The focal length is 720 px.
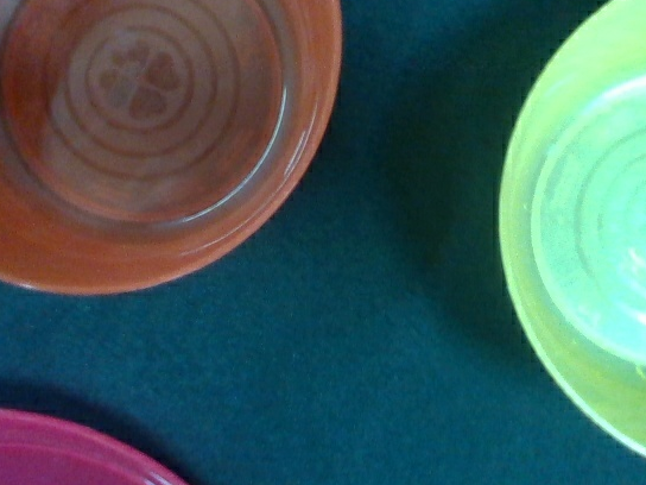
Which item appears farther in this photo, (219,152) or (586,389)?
(219,152)

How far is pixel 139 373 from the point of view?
21.7 centimetres

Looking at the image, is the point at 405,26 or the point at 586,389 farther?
the point at 405,26

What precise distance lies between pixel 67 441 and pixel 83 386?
0.053 ft

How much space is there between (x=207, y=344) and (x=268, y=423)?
0.099ft

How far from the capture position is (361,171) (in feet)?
0.704

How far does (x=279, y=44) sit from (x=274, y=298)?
0.075m

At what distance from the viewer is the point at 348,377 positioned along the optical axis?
0.703 feet

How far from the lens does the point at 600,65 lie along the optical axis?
0.670ft

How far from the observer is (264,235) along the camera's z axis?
216 millimetres

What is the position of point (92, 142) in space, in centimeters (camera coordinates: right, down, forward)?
(-6.8, -3.0, 21.6)

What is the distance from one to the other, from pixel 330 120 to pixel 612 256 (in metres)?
0.091

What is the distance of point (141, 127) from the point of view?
0.216m

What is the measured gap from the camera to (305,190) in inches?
8.47

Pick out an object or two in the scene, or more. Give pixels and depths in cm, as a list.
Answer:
- orange bowl (140, 105): 21.6 cm
- yellow bowl (616, 224): 21.1 cm

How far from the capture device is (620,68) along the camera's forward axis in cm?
20.8

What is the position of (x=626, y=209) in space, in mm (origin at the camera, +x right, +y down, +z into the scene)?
(88, -9, 211)
